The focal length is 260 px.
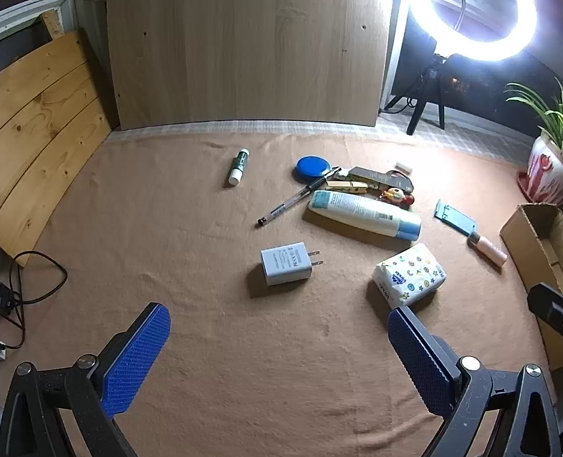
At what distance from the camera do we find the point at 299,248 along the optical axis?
0.272 meters

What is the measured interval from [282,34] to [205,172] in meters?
0.287

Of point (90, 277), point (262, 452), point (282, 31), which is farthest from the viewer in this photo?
point (282, 31)

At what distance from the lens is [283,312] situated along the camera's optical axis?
251 millimetres

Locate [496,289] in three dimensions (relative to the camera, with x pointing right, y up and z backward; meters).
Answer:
(0.291, -0.082, -0.261)

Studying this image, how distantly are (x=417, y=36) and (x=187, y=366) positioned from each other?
2.239 ft

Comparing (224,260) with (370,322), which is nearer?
(370,322)

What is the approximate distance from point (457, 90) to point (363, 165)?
0.476m

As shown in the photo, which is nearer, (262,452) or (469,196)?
(262,452)

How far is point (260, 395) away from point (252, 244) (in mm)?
166

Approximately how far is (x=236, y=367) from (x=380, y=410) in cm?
14.0

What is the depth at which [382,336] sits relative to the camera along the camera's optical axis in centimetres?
23.4

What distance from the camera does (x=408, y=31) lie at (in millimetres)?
406

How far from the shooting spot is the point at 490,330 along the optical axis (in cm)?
22.7

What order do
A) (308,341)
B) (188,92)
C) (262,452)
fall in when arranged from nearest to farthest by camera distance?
1. (262,452)
2. (308,341)
3. (188,92)

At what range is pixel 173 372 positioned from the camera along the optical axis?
205mm

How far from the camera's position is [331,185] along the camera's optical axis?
0.353 m

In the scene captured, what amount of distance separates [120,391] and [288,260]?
21.1 centimetres

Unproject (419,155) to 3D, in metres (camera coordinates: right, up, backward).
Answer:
(0.261, 0.137, -0.435)

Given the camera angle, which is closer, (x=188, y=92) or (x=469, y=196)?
(x=469, y=196)

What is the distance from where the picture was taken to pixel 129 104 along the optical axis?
0.442 m

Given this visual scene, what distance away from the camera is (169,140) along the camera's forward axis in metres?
0.440

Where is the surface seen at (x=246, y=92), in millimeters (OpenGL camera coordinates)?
(-67, 259, -450)
